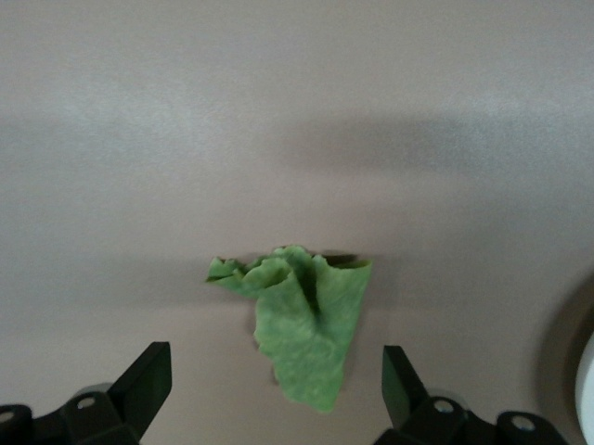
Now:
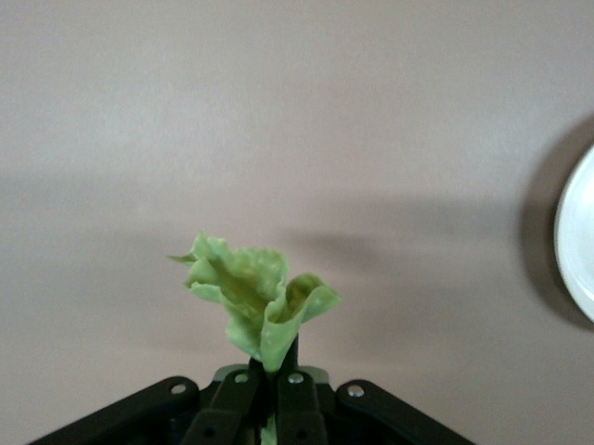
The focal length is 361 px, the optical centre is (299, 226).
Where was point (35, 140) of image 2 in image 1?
out of view
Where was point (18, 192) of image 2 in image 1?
out of view
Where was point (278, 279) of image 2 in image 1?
moved
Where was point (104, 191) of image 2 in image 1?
[55, 364]
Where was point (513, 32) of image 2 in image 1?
[527, 167]
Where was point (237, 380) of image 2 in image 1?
on the gripper
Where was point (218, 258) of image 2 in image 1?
moved
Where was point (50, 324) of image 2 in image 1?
out of view
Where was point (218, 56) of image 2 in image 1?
[170, 213]
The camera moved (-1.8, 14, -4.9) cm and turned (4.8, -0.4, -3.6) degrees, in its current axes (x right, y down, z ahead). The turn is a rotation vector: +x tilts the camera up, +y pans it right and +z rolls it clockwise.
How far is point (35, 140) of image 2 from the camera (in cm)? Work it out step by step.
Same point in image 1: out of view, so can't triangulate
Depth by eye ≈ 29.3 cm
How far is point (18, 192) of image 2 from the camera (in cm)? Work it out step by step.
Same point in image 1: out of view, so can't triangulate
Depth by eye ≈ 30.1 cm
